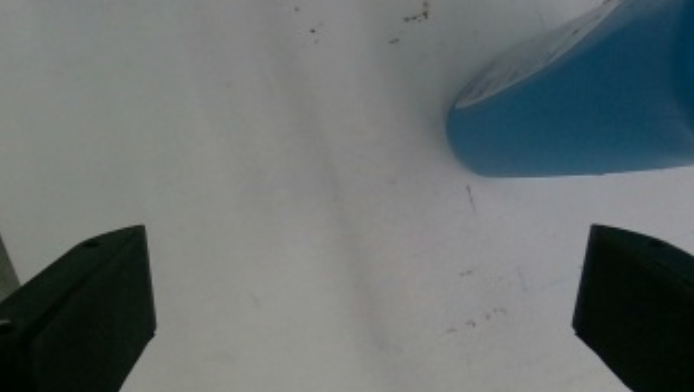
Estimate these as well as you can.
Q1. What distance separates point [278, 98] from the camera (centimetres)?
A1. 24.0 cm

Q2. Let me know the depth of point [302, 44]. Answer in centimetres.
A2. 24.0 cm

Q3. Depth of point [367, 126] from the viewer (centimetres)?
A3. 24.5 cm

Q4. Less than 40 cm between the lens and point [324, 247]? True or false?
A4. true

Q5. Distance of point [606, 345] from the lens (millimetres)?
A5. 93 mm

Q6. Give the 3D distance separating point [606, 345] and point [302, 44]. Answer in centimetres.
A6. 19.5 cm

